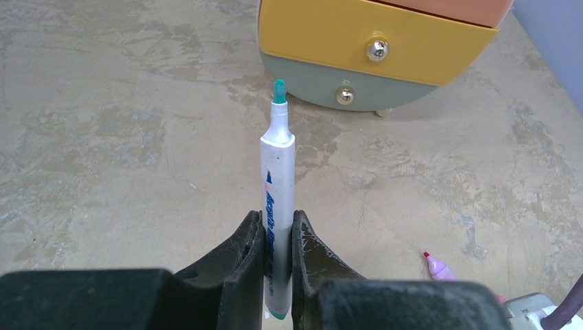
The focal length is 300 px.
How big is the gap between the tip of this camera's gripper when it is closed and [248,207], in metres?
0.192

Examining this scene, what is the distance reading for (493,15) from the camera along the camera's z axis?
266 millimetres

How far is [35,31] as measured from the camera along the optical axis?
0.366 meters

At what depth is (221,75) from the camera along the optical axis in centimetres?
40.0

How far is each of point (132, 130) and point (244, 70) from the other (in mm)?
165

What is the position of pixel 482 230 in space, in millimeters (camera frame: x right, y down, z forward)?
(247, 83, 388)

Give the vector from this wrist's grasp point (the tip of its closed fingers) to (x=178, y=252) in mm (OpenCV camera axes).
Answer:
(-112, 62, 150)

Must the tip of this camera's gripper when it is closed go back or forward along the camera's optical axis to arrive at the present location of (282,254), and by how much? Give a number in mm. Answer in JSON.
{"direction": "back", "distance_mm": 30}

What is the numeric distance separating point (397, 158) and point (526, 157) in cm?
22.9

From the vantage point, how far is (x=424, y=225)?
1.221 feet

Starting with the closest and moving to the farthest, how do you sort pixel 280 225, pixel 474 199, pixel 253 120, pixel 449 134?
pixel 280 225
pixel 253 120
pixel 474 199
pixel 449 134

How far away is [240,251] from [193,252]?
0.236 meters

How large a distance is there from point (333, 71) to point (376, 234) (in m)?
0.195

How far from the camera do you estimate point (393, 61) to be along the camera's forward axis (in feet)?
1.008

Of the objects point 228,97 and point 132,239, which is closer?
point 132,239

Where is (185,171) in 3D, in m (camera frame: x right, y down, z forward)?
(-0.125, 0.004, 0.334)

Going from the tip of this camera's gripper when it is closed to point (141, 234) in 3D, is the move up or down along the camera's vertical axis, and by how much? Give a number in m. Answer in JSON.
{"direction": "down", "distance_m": 0.044}

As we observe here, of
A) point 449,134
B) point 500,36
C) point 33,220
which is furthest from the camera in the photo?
point 500,36

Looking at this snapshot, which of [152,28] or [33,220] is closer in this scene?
[33,220]

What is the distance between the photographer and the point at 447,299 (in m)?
0.032

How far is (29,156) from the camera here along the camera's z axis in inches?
12.02

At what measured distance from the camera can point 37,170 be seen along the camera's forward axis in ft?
0.987

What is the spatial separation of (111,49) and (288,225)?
1.298 feet

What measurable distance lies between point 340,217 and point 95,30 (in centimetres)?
40.0

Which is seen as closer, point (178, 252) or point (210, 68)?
point (178, 252)

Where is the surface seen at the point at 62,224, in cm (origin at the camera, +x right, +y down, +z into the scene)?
(-22.8, 5.5, 28.6)

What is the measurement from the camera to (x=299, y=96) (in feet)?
1.217
